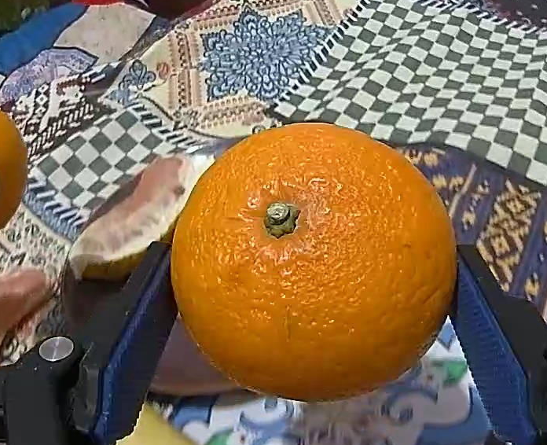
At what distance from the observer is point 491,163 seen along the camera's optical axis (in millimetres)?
291

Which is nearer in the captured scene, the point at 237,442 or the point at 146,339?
the point at 146,339

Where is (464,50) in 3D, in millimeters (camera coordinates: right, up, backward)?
(169, 148, -387)

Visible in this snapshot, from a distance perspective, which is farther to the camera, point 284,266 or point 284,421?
point 284,421

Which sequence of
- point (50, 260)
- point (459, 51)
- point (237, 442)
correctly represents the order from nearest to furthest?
point (237, 442) < point (50, 260) < point (459, 51)

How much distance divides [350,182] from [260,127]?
0.29m

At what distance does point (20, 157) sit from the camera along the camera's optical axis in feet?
0.59

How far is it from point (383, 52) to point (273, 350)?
1.197 ft

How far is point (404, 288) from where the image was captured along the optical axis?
0.09m

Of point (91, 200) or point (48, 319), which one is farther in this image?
point (91, 200)

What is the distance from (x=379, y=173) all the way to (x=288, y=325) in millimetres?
37

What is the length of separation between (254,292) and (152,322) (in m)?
0.02

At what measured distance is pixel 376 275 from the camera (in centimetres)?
9.0

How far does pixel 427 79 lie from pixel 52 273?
31.7 centimetres

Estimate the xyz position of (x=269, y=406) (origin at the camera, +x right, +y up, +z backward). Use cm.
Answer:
(-0.3, -8.5, -21.2)

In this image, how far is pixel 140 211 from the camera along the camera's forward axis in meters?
0.29

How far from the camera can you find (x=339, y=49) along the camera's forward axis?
420mm

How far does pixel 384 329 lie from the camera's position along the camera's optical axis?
9.0 cm

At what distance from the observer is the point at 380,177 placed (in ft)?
0.33

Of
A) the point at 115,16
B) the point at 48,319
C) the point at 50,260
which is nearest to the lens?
the point at 48,319

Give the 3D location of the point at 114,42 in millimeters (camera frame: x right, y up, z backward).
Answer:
(-335, 357, -917)

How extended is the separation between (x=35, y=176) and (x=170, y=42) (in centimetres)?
19.5

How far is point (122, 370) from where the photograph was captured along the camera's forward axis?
0.08 meters
